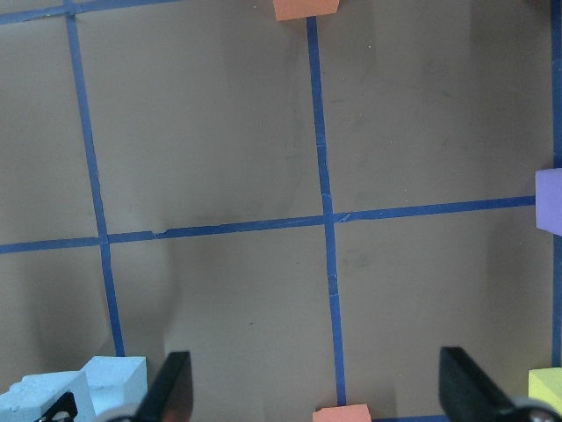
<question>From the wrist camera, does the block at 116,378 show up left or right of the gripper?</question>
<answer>Should be left.</answer>
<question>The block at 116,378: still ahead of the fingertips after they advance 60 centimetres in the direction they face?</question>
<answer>No</answer>
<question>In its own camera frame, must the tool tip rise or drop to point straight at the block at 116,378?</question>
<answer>Down, as the camera sees it.</answer>
